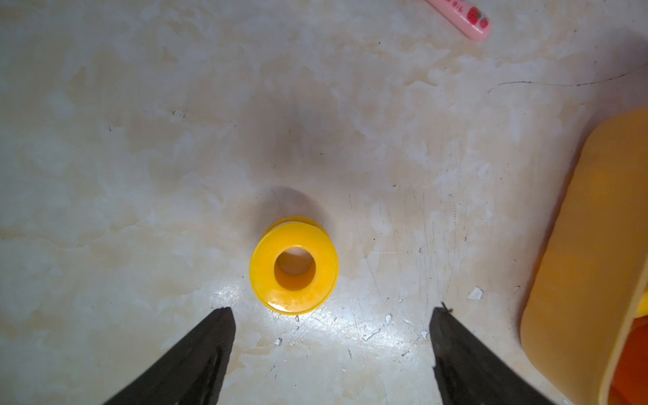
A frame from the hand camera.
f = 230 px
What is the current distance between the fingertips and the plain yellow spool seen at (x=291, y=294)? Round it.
0.05m

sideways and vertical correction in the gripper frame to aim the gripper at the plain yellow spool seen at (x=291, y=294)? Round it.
0.02m to the left and 0.03m down

